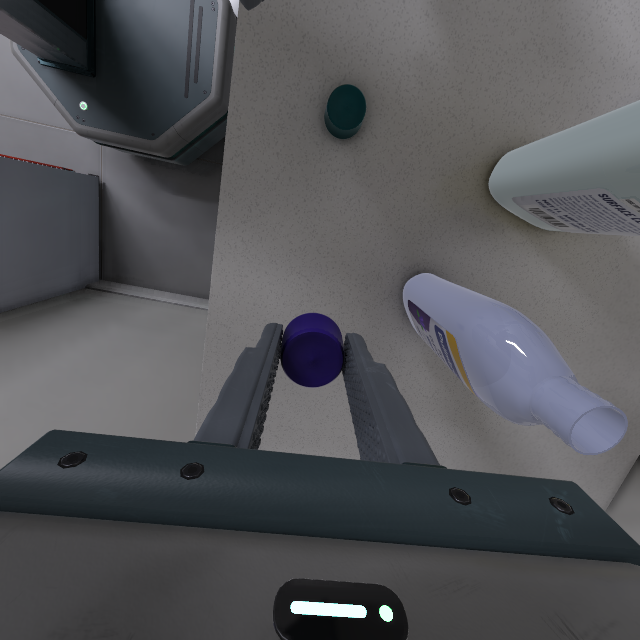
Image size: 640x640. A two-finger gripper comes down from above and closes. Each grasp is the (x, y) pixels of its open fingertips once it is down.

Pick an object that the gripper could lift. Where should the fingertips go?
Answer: [[315, 105], [371, 127]]

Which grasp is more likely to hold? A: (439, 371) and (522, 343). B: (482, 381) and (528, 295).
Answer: A

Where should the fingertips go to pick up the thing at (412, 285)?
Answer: [[443, 372], [482, 282]]

